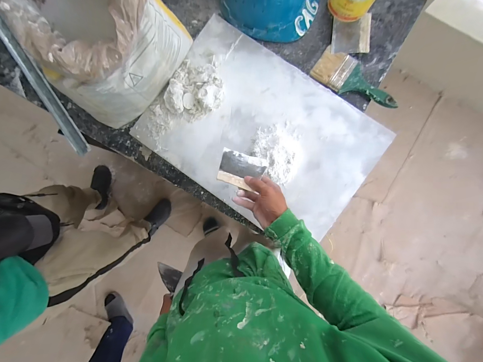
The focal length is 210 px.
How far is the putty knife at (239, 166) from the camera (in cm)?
45.0
